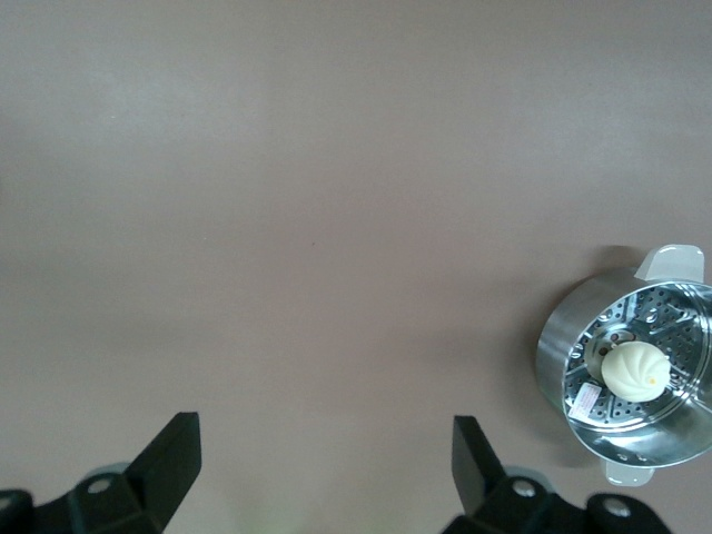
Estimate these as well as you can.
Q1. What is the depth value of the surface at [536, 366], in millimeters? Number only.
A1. 577

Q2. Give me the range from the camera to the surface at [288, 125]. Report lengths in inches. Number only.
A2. 20.0

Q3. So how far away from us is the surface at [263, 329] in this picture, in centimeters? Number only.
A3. 56.5

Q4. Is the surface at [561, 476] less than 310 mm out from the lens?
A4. no

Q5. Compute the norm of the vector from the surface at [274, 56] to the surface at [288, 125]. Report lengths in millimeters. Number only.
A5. 77

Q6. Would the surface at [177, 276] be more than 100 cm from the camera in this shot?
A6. no

